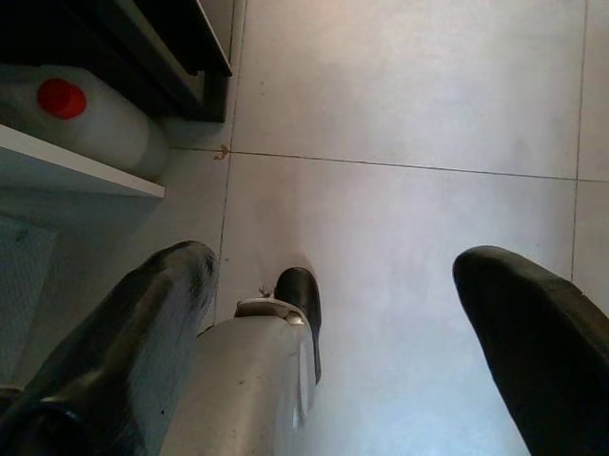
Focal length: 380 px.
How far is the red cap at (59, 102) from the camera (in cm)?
42.1
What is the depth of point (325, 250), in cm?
64.5
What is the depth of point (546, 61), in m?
0.644
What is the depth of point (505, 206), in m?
0.637
